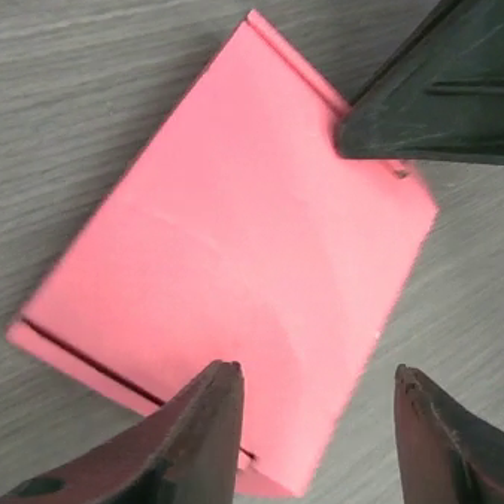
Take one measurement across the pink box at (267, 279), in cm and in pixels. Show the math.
Real size ≈ 10.0 cm
Opposite edges: (128, 172), (368, 356)
Size in the image = sqrt((368 - 128)^2 + (356 - 172)^2) = 302 px
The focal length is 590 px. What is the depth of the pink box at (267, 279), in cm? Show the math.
Depth = focal length * real size / size in the image = 590 * 10.0 / 302 = 19.5 cm
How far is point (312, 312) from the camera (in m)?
0.20
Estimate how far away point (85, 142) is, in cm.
18.6
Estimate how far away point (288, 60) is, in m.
0.20
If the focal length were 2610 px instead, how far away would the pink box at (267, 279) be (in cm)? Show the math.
Depth = focal length * real size / size in the image = 2610 * 10.0 / 302 = 86.4 cm
